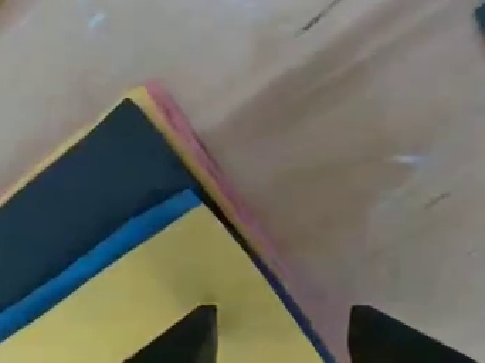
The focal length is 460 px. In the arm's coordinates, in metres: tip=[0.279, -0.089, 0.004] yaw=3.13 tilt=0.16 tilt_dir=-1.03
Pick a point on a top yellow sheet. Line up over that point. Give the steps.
Top yellow sheet: pixel (238, 268)
Going straight down, the gripper lands at: (270, 314)
Error right in the image: about -0.007 m
Error up in the image: about 0.013 m
Image right, in the arm's axes = (cos(yaw), sin(yaw)) = (cos(3.13), sin(3.13)) = (-1.000, 0.012)
Image up, in the arm's axes = (-sin(yaw), cos(yaw)) = (-0.012, -1.000)
Move = error right * image right + error up * image up = -0.007 * (-1.000, 0.012) + 0.013 * (-0.012, -1.000) = (0.007, -0.013) m
Target = tip + move = (0.279, -0.089) + (0.007, -0.013) = (0.286, -0.102) m
Length of the move = sqrt(0.007^2 + (-0.013)^2) = 0.015 m
Lined up before the move (within 0.02 m)? 0.015 < 0.02, so yes
